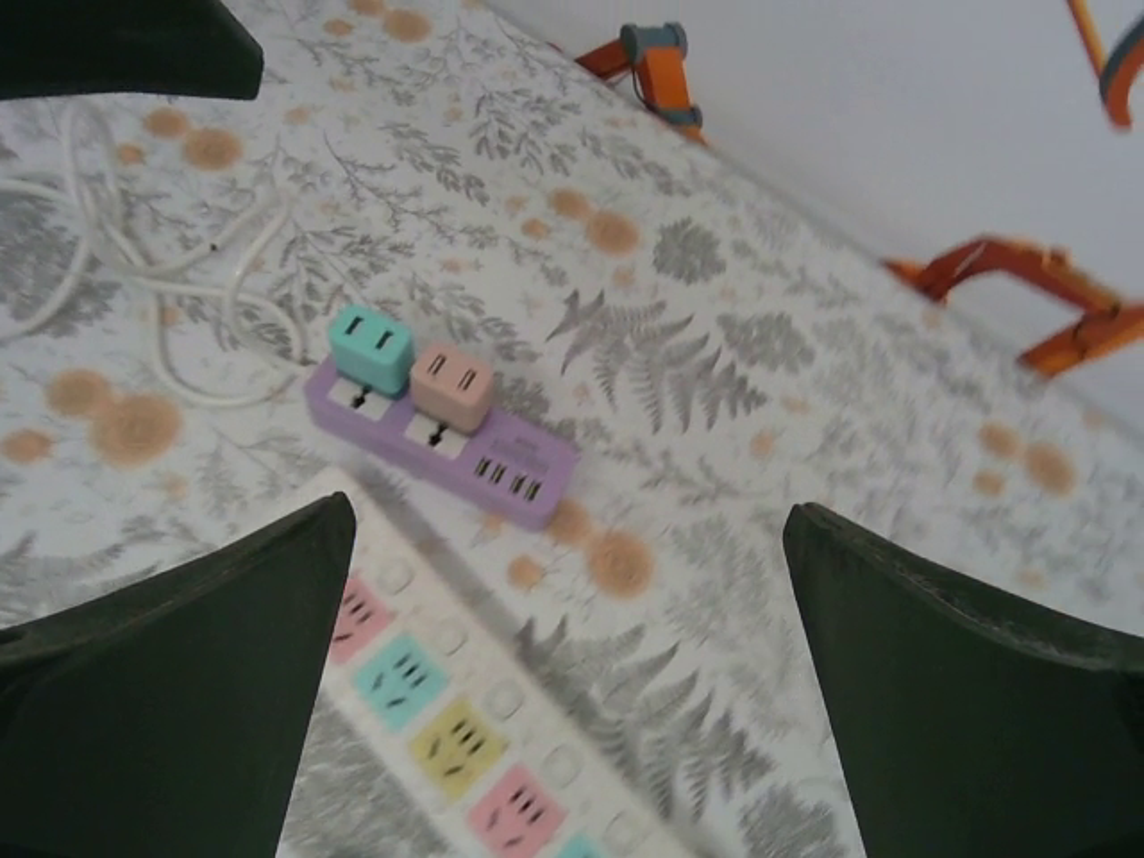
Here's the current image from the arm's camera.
1. Pulling the teal plug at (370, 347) toward the side edge of the photo it's farthest from: right or left?
right
2. To set a cup down right next to the teal plug, which side of the image should it go on, left or right?
left
